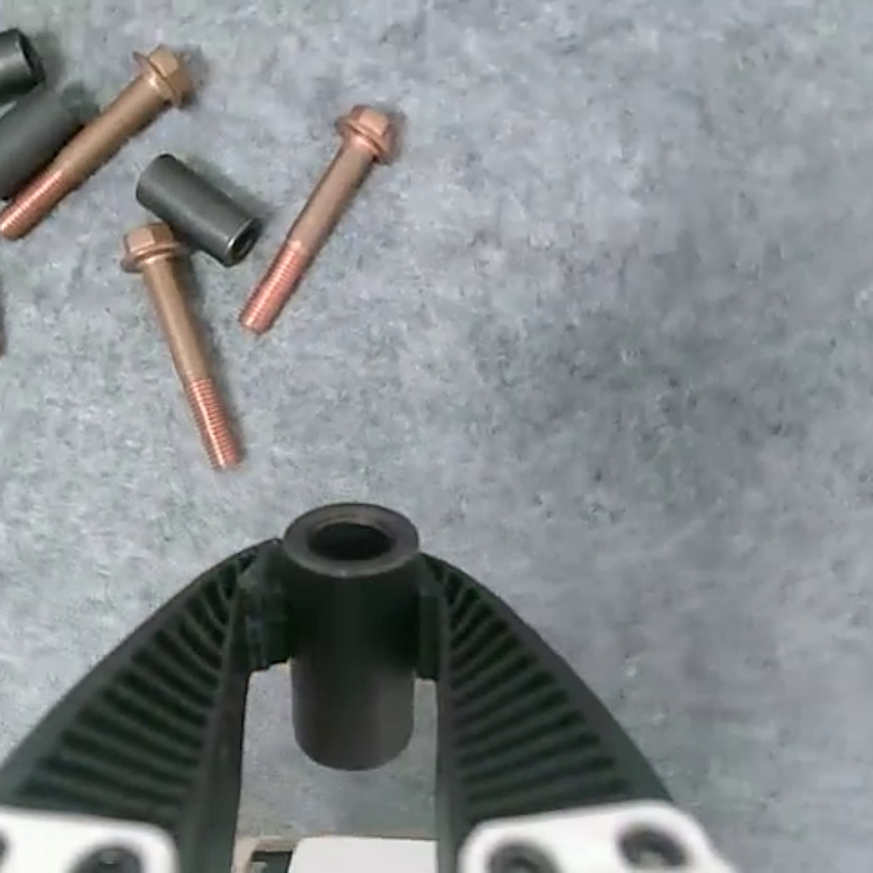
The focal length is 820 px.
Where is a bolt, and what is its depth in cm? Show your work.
Location: (319, 217)
Edges: (271, 323), (380, 109)
Size in the image = √((380 − 271)² + (323 − 109)²) = 240 px
Physical size ≈ 7.2 cm
Depth = focal length × physical size / size in the image = 820 × 7.2 / 240 = 24.6 cm
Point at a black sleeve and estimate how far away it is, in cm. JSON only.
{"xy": [350, 637], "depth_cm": 11.6}
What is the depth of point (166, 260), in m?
0.246
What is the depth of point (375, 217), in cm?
25.9
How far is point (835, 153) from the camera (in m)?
0.262
